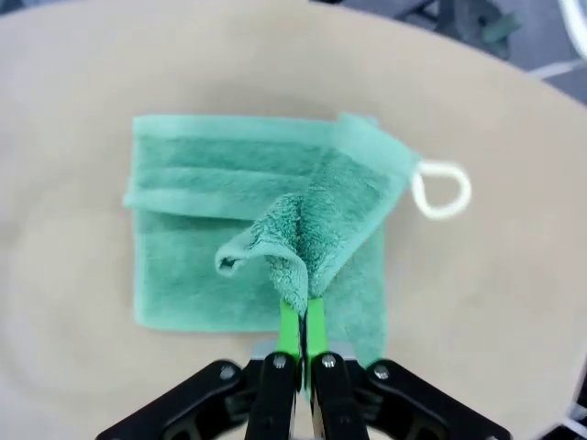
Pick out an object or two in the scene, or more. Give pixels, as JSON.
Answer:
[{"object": "mint green towel", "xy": [230, 238]}]

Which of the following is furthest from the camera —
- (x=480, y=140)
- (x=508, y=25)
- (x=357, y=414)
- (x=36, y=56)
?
(x=508, y=25)

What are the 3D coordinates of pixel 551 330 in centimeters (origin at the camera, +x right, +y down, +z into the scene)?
(37.7, 15.3, 36.6)

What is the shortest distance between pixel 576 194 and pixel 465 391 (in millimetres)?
317

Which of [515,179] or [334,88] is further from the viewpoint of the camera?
[515,179]

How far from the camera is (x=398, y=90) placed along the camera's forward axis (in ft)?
0.911

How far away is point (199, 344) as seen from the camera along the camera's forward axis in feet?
0.852

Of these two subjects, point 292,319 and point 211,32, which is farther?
point 211,32

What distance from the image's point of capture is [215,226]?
0.814ft

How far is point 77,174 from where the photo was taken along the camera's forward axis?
0.739 ft

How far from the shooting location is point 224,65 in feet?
0.799

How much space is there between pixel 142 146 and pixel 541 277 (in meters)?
0.471

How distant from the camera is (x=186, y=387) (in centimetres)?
8.9

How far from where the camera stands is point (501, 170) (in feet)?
1.025

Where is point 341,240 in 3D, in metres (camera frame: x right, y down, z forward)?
(0.019, 0.006, 0.133)

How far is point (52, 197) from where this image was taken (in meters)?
0.222

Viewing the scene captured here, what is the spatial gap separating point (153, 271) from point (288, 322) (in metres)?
0.159

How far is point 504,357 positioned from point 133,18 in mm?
550
